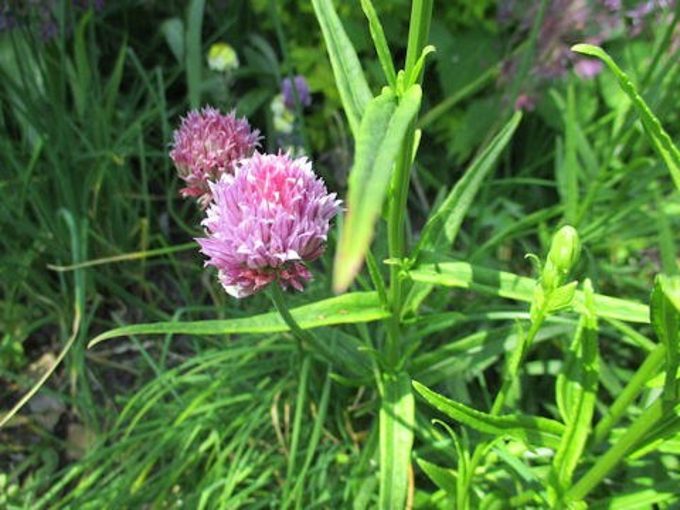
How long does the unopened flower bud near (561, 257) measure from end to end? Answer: 1.4 cm
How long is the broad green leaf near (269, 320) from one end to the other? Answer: 7.6 cm
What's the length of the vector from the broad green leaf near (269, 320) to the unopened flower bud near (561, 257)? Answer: 7.5 cm
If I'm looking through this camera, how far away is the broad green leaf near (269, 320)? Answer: 23.2 cm
